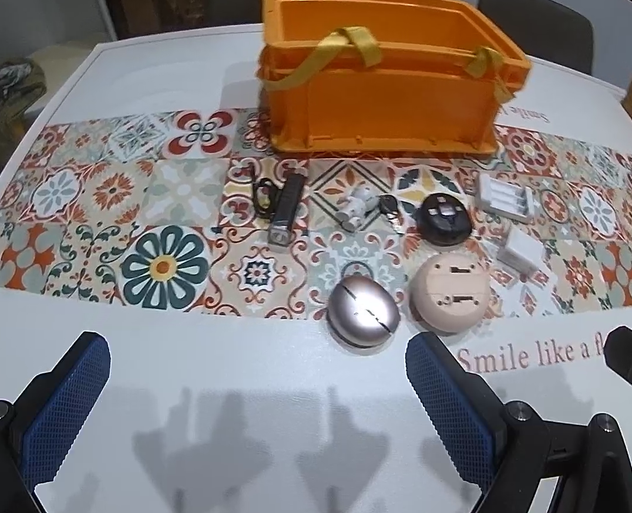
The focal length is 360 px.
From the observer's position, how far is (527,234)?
1.112ft

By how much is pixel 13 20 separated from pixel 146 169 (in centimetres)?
163.5

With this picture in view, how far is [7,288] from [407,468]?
44.2 cm

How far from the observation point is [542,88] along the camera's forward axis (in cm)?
55.2

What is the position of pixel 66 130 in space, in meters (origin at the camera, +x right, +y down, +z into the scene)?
(-0.377, -0.192, 0.432)

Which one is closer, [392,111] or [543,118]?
[392,111]

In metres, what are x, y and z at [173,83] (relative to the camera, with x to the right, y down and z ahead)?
(-0.219, -0.275, 0.491)

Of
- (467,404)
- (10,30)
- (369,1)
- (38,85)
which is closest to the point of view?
(467,404)

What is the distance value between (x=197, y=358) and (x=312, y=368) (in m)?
0.10

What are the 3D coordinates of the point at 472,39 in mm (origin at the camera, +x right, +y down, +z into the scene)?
(224, -282, 390)

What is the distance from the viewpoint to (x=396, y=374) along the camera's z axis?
0.947 ft

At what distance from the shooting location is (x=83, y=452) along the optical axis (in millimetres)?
230

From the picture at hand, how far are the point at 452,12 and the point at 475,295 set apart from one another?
0.39 metres

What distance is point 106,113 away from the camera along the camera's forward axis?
0.45 meters

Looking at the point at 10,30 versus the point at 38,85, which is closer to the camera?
the point at 38,85

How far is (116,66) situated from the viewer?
1.734 ft

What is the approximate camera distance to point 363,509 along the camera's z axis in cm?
23.1

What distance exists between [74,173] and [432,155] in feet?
1.51

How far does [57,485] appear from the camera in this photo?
0.683 ft

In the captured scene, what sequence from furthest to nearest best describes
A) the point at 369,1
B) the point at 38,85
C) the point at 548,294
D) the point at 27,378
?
1. the point at 38,85
2. the point at 369,1
3. the point at 548,294
4. the point at 27,378

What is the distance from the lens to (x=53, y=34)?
1100 millimetres

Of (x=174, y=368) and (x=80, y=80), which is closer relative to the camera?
(x=174, y=368)

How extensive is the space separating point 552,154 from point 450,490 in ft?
1.52
